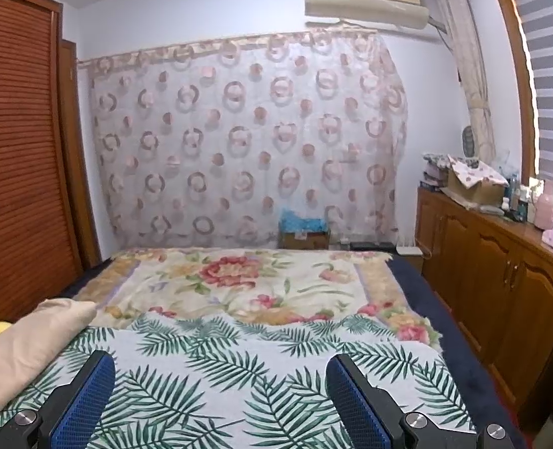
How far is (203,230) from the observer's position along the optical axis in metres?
2.18

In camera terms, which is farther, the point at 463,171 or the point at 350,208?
the point at 350,208

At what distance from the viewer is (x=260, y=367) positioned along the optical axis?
1.167 ft

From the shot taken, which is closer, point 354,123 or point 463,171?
point 463,171

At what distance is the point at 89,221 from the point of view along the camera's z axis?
203.0 centimetres

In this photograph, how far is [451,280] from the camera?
1652 millimetres

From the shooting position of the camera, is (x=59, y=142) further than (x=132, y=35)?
No

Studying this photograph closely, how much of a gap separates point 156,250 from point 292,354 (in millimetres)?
1262

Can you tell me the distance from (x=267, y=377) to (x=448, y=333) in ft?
2.44

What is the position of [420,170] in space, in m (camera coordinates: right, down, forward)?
(1.058, -0.414, 2.078)

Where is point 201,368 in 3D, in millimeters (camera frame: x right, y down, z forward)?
(-91, 179, 350)

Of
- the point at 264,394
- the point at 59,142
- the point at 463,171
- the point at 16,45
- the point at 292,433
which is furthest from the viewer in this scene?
the point at 463,171

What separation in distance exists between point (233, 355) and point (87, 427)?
0.33 meters

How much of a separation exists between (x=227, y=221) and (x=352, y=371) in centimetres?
210.2

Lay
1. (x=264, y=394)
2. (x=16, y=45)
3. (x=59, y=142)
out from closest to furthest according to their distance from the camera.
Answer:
(x=264, y=394)
(x=16, y=45)
(x=59, y=142)

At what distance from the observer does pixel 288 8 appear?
1.80 m

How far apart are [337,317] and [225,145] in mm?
1475

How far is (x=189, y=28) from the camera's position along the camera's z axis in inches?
72.04

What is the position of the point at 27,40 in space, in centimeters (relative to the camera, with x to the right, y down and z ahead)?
(-94.7, -83.5, 80.3)

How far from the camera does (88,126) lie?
1947 mm

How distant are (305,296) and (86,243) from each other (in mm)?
1084

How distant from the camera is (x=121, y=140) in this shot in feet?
6.56

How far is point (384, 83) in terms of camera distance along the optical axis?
1913mm
